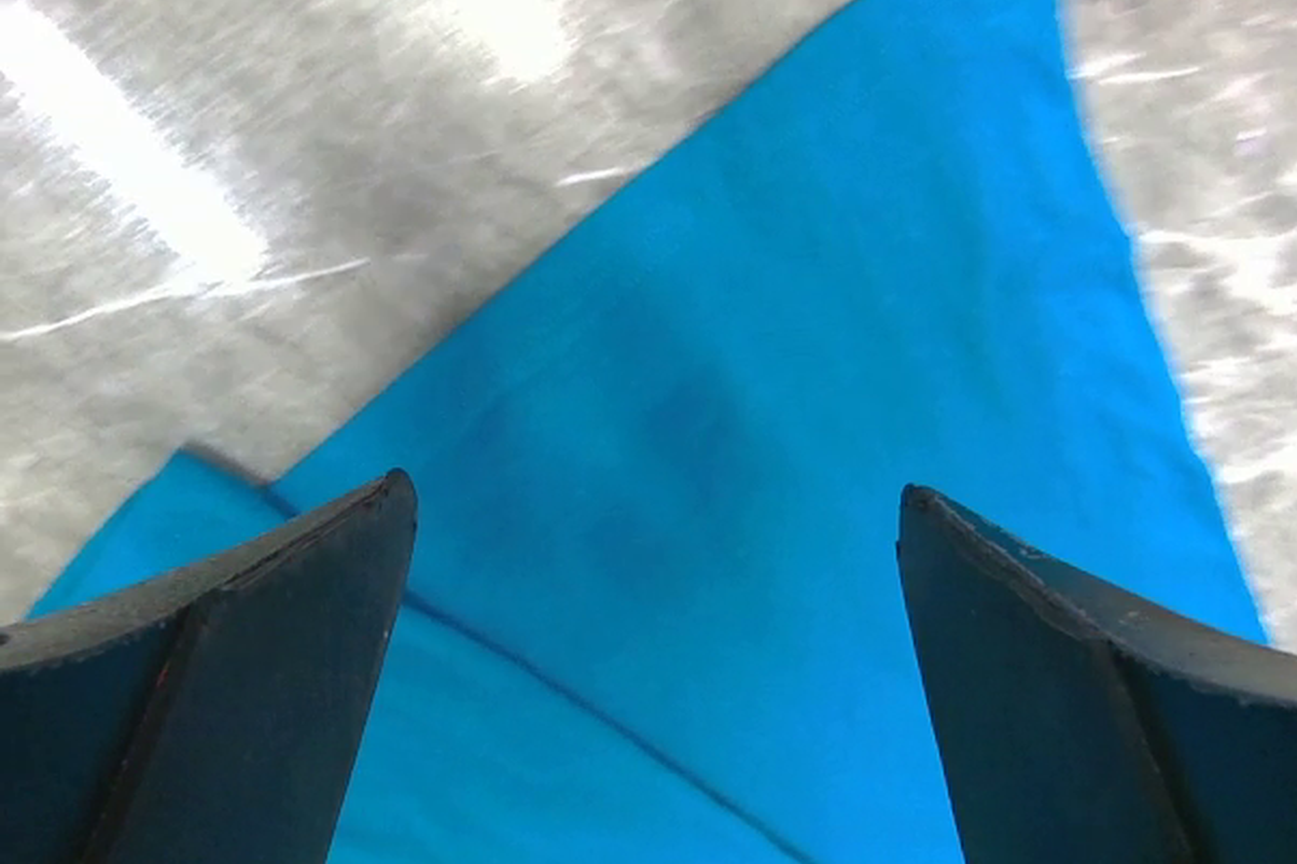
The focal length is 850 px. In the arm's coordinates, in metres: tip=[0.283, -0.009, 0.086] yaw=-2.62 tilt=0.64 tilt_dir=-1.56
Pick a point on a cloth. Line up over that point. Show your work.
Cloth: at (649, 701)
Where the gripper would land: (565, 375)
Offset right in the picture ≈ 0.021 m
Offset up in the picture ≈ -0.109 m
Picture right, in the arm's axes = (cos(yaw), sin(yaw)) = (cos(-2.62), sin(-2.62)) = (-0.867, -0.498)
Picture up, in the arm's axes = (-sin(yaw), cos(yaw)) = (0.498, -0.867)
Move = offset right × picture right + offset up × picture up = 0.021 × (-0.867, -0.498) + (-0.109) × (0.498, -0.867) = (-0.072, 0.084) m
New position = tip + move = (0.283, -0.009) + (-0.072, 0.084) = (0.211, 0.075) m
Length of the move = √((-0.072)² + 0.084²) = 0.111 m
Lined up to begin with (within 0.02 m)? 0.111 ≥ 0.02, so no
